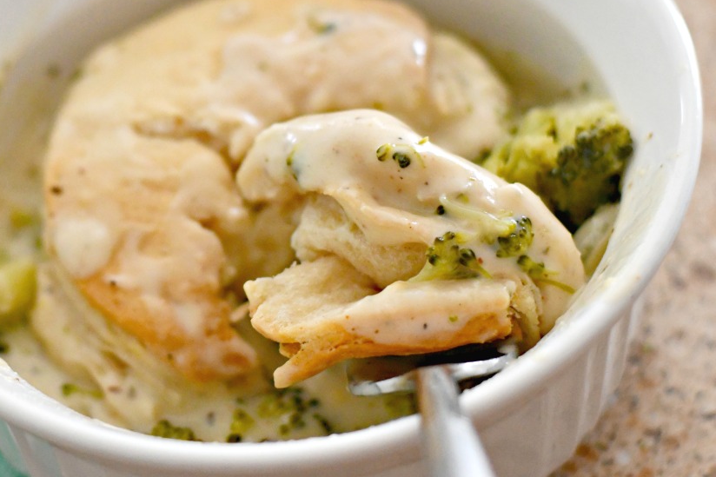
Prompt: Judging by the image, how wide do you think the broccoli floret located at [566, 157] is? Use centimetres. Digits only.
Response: 2

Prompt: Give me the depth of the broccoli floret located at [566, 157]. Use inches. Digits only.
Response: 9

